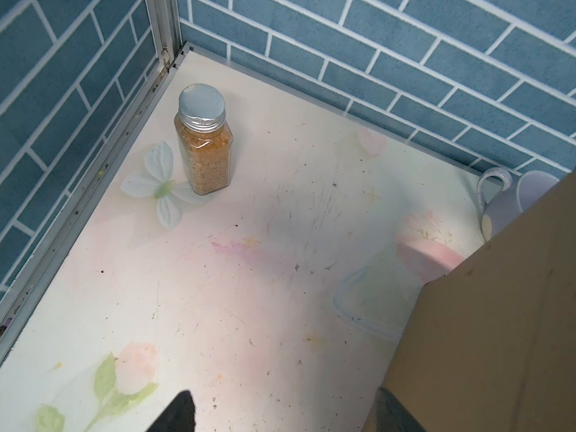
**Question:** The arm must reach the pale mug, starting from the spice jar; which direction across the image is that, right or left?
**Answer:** right

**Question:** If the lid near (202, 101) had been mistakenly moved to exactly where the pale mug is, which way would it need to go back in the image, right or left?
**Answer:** left

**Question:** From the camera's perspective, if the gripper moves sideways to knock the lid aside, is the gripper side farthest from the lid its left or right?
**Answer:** right

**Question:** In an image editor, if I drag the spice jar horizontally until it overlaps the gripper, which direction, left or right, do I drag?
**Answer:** right

